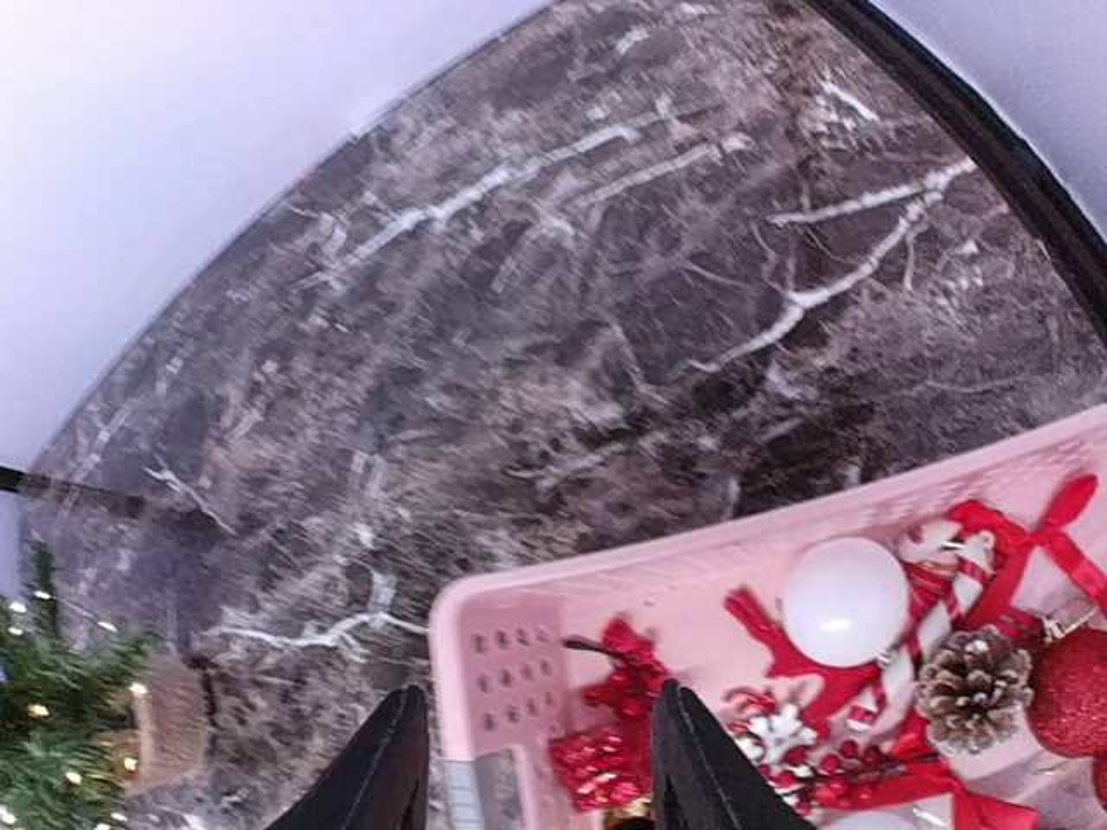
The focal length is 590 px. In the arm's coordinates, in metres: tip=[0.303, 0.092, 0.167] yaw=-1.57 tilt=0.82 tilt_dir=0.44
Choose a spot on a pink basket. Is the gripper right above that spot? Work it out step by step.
Pink basket: at (692, 550)
Where the gripper would land: (697, 634)
Offset right in the picture ~ 0.013 m
Offset up in the picture ~ 0.032 m
Picture right, in the arm's axes = (cos(yaw), sin(yaw)) = (cos(-1.57), sin(-1.57)) = (0.001, -1.000)
Picture up, in the arm's axes = (-sin(yaw), cos(yaw)) = (1.000, 0.001)
Move = offset right * picture right + offset up * picture up = 0.013 * (0.001, -1.000) + 0.032 * (1.000, 0.001) = (0.032, -0.013) m
New position = tip + move = (0.303, 0.092) + (0.032, -0.013) = (0.335, 0.079) m
Distance to move = sqrt(0.032**2 + (-0.013)**2) = 0.035 m
Lined up (within 0.02 m)? 0.035 >= 0.02, so no
